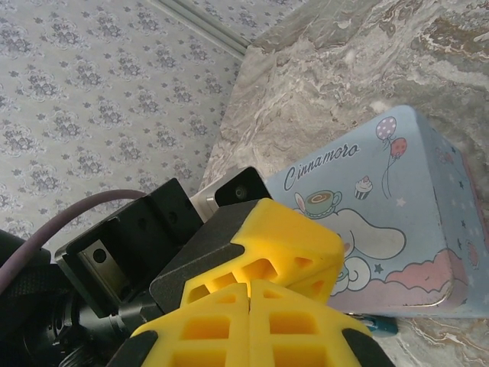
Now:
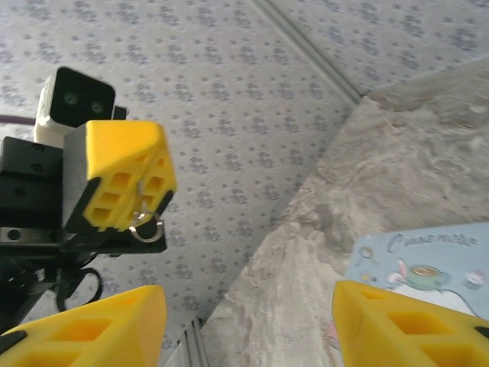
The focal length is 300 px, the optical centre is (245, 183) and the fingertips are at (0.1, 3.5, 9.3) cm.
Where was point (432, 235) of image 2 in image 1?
[319, 157]
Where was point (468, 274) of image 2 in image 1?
[357, 184]
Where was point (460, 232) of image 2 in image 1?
[342, 143]
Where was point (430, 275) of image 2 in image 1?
[325, 199]
